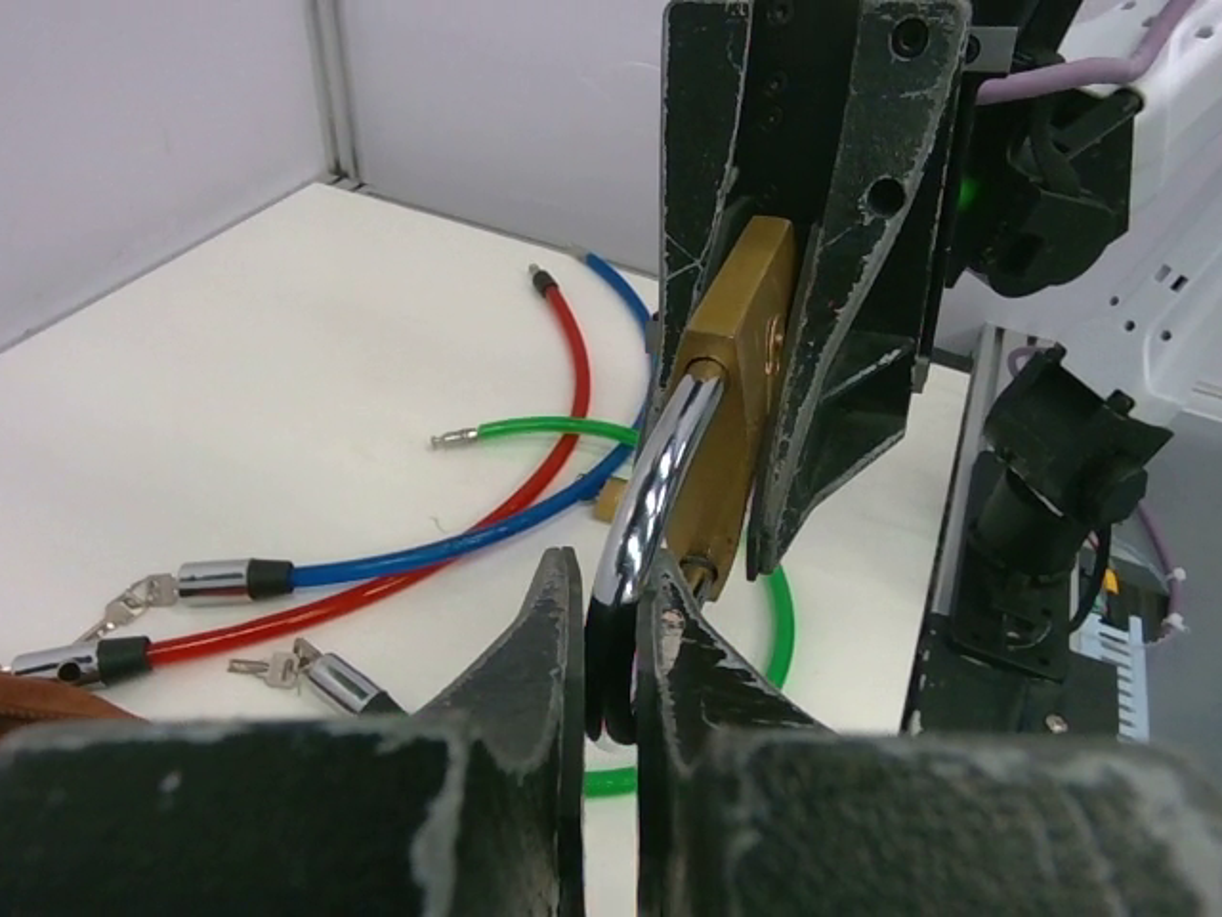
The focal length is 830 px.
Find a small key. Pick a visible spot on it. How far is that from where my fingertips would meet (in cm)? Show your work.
Where the fingertips would meet: pixel (617, 564), depth ≈ 14.9 cm
Small key: pixel (273, 669), depth ≈ 44.5 cm
Forward = object depth - fingertip depth = 44.5 - 14.9 = 29.6 cm
Right of the fingertips ≈ -19.0 cm
Down from the fingertips ≈ 9.4 cm
Distance = √(forward² + right² + down²) = √(29.6² + (-19.0)² + 9.4²) = 36.4 cm
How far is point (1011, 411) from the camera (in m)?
0.48
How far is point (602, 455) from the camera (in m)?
0.60
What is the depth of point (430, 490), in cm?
56.1
